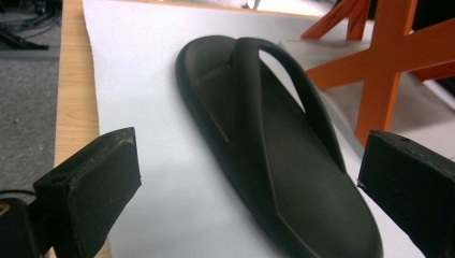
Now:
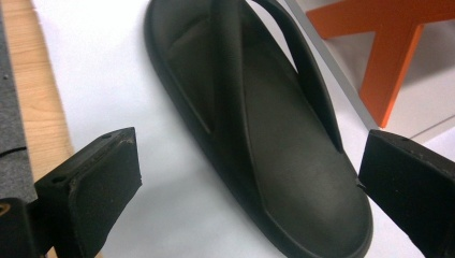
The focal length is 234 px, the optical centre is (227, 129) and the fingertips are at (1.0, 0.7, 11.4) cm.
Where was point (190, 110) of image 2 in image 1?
[212, 122]
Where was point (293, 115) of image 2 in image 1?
[300, 139]
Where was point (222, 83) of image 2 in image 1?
[242, 100]
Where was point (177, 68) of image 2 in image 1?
[202, 93]
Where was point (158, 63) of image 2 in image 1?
[186, 89]
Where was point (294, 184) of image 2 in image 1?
[304, 195]
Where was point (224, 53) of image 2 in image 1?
[245, 78]
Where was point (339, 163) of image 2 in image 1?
[344, 183]
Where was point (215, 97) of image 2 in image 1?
[235, 112]
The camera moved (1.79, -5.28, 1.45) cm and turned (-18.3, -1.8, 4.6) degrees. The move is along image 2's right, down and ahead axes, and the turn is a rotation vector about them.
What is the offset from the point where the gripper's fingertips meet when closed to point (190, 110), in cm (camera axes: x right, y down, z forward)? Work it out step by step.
Same point in image 1: (212, 122)
Lens distortion: small
Without the rotation = (212, 122) rotated by (18.3, 1.8, -4.6) degrees = (215, 45)
Parallax in y = 45 - 110 = -65 px
Pixels from centre = 45 - 129 = -84 px
Depth = (focal length * move down - pixels from centre * move ahead) / parallax = (234 * (-5.28) - (-84) * 1.45) / (-65) = (-1235.52 - (-121.8)) / (-65) = -1113.72 / (-65) = 17.1 cm
Right of the camera = (x - centre x) * depth / focal length = (190 - 227) * 17.1 / 234 = -2.7 cm
Down from the camera = (y - centre y) * depth / focal length = (110 - 129) * 17.1 / 234 = -1.4 cm
Offset = (right, down, depth) - fingertips = (-2.7, -1.4, 17.1) - (1.0, 0.7, 11.4) = (-3.7, -2.1, 5.7) cm
Between the fingers? no
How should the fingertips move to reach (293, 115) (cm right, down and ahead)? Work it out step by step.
Same point in image 1: (300, 139)
Lens distortion: small
Without the rotation = (300, 139) rotated by (18.3, 1.8, -4.6) degrees = (309, 56)
Parallax in y = 56 - 115 = -59 px
Pixels from centre = 56 - 129 = -73 px
Depth = (focal length * move down - pixels from centre * move ahead) / parallax = (234 * (-5.28) - (-73) * 1.45) / (-59) = (-1235.52 - (-105.85)) / (-59) = -1129.67 / (-59) = 19.1 cm
Right of the camera = (x - centre x) * depth / focal length = (293 - 227) * 19.1 / 234 = 5.4 cm
Down from the camera = (y - centre y) * depth / focal length = (115 - 129) * 19.1 / 234 = -1.1 cm
Offset = (right, down, depth) - fingertips = (5.4, -1.1, 19.1) - (1.0, 0.7, 11.4) = (4.4, -1.8, 7.7) cm
Between the fingers? no
